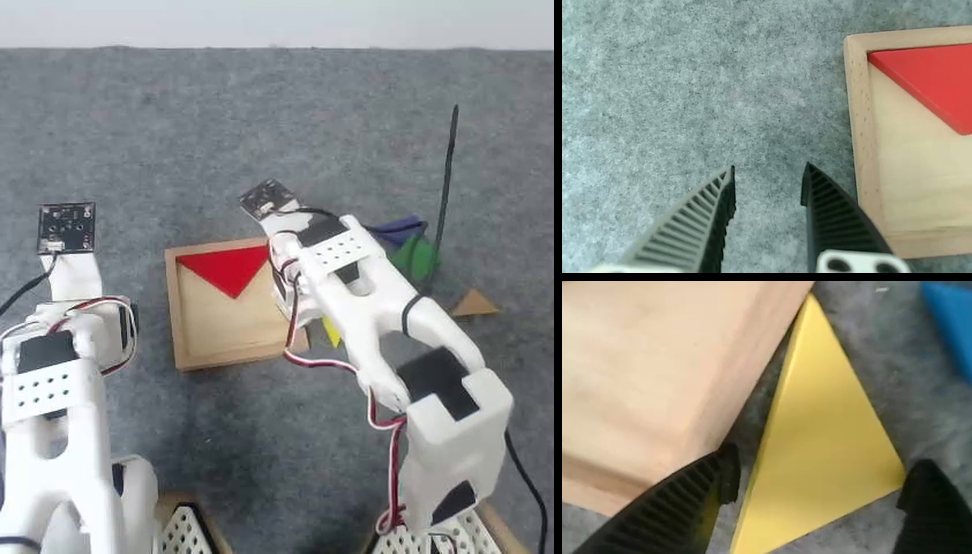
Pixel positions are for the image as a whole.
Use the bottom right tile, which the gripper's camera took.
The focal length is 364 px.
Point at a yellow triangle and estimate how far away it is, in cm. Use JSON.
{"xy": [822, 435], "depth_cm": 11.0}
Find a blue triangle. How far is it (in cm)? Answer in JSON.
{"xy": [971, 330], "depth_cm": 9.7}
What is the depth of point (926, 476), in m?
0.103
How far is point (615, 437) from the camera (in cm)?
11.8
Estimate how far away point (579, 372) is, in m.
0.109
